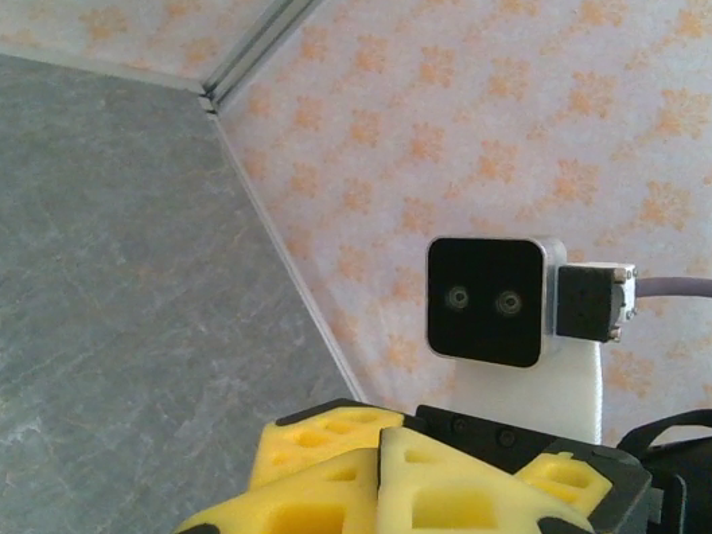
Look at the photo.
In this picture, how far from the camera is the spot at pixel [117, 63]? approx. 672 millimeters
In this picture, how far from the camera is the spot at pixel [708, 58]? approx. 503 millimeters
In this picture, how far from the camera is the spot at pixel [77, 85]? approx. 591 millimeters
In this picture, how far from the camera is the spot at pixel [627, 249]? approx. 563 millimeters
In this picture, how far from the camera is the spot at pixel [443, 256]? approx. 178 millimeters
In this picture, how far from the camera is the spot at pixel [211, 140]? approx. 719 millimeters
